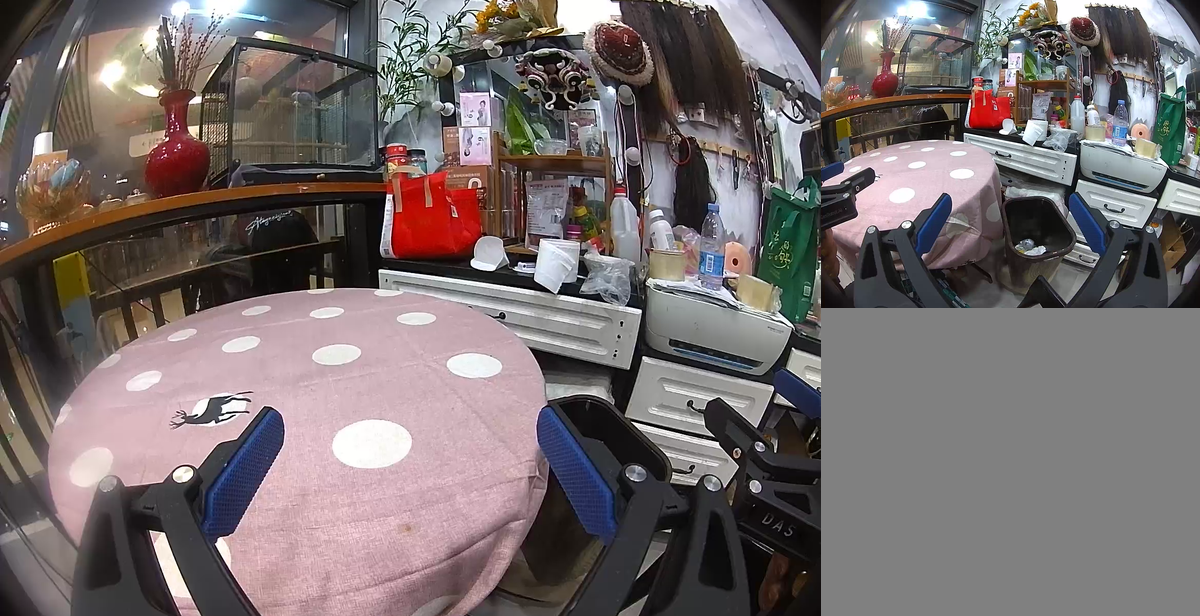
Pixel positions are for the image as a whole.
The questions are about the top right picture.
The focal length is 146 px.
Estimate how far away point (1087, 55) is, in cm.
68.4
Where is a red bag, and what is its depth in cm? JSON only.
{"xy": [987, 111], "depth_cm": 89.9}
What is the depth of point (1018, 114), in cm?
97.2
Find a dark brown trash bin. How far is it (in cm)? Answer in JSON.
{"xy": [1038, 233], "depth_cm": 61.5}
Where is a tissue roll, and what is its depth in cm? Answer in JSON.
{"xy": [1035, 131], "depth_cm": 67.3}
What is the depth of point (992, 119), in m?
0.884
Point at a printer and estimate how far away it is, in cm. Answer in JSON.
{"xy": [1122, 165], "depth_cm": 44.0}
